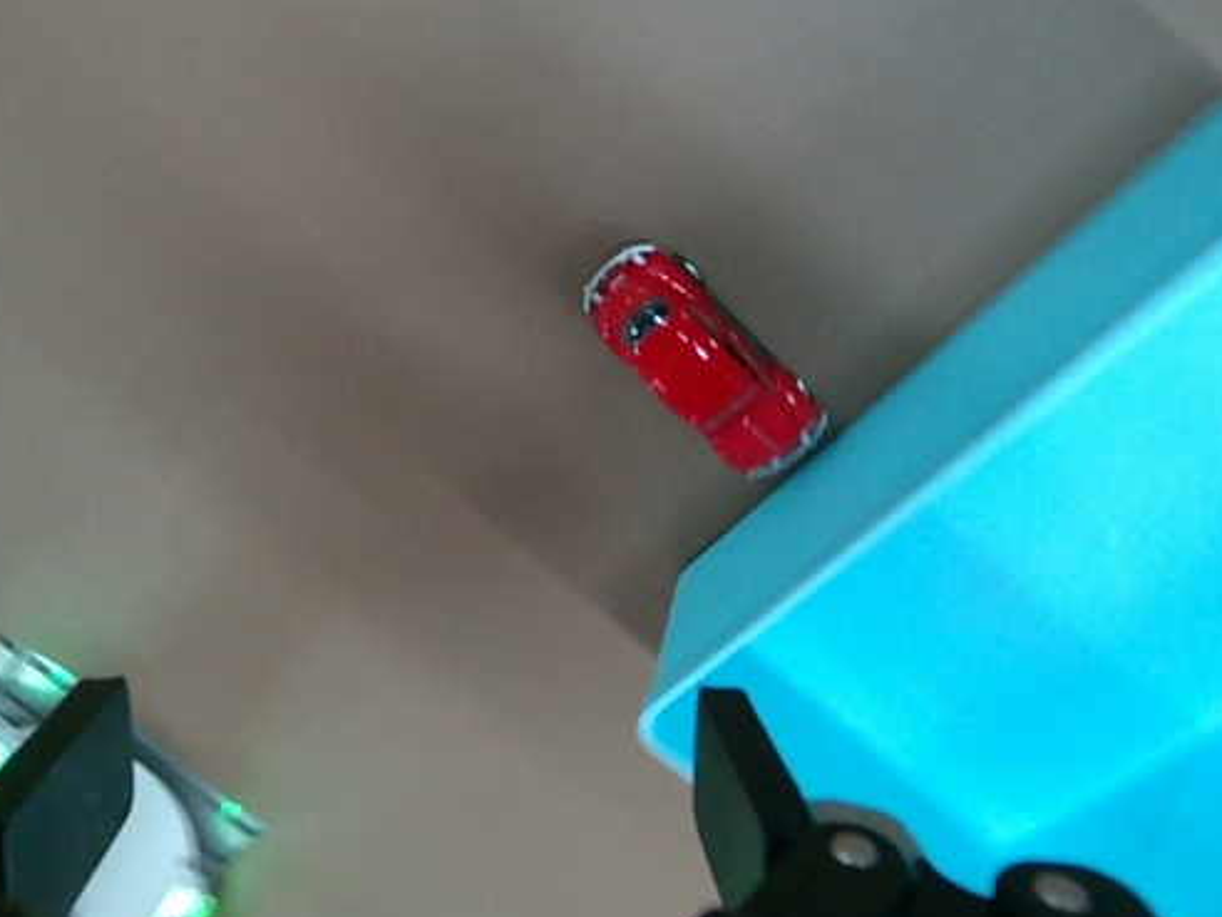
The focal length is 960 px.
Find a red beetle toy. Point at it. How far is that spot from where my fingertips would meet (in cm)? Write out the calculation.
Where the fingertips would meet: at (422, 709), depth ~ 16.4 cm
Red beetle toy: at (714, 374), depth ~ 38.7 cm
Ahead = object depth - fingertip depth = 38.7 - 16.4 = 22.3 cm
Right of the fingertips ~ 10.3 cm
Down from the fingertips ~ -5.4 cm
Total distance = sqrt(ahead**2 + right**2 + down**2) = sqrt(22.3**2 + 10.3**2 + (-5.4)**2) = 25.2 cm
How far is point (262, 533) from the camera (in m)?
0.498
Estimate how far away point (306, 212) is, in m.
0.431
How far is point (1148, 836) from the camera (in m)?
0.421
